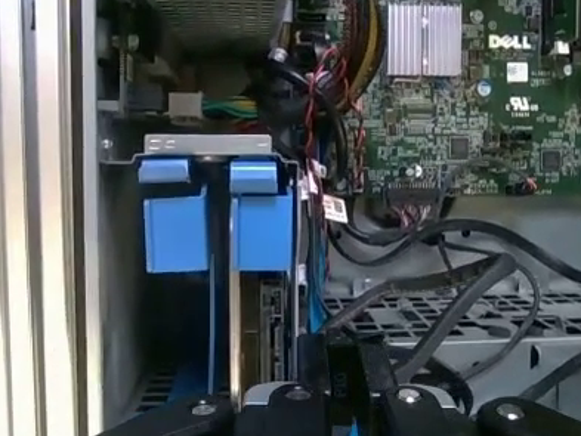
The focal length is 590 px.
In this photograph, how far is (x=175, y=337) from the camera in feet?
1.121

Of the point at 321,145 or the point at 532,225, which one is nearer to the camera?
the point at 321,145

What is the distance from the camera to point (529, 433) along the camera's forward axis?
0.331 ft

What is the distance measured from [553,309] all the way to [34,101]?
32.2 cm

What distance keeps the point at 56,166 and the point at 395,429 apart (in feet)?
0.985

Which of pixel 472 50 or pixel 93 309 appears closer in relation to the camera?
pixel 93 309

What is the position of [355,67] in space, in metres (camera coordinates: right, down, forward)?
(0.031, -0.072, 0.276)

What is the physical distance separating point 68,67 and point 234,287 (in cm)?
20.8

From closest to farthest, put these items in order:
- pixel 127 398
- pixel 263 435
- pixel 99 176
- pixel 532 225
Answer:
1. pixel 263 435
2. pixel 99 176
3. pixel 127 398
4. pixel 532 225

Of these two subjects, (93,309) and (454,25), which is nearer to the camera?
(93,309)

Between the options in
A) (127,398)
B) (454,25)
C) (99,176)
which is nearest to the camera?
(99,176)

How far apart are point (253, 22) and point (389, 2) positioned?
120mm

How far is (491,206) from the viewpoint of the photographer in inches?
14.39

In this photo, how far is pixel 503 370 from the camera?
281 mm

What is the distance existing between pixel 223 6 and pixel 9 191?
20.0cm

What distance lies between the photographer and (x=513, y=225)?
0.370 metres

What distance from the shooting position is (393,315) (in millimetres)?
321

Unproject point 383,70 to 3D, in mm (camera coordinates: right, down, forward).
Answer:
(55, -87, 338)

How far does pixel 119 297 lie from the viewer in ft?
0.789

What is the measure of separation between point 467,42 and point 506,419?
0.282 meters

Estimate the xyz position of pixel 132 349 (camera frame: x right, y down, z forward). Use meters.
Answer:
(-0.070, 0.058, 0.265)

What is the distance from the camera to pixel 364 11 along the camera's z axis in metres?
0.266

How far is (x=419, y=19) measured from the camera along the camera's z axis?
33.0cm
